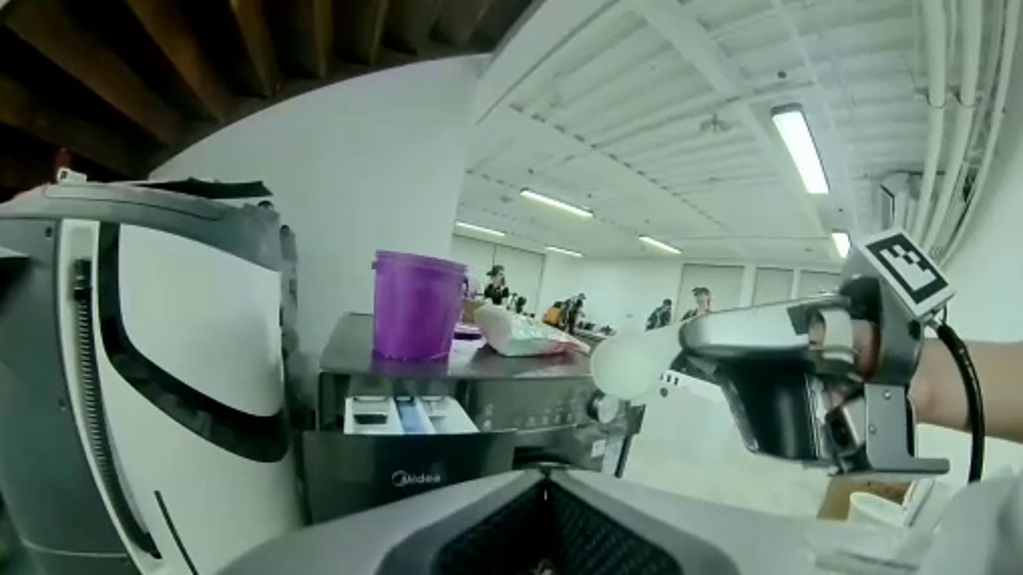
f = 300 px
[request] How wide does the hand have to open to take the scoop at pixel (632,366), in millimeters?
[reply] 52 millimetres.
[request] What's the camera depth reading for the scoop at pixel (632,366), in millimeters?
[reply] 187 millimetres.
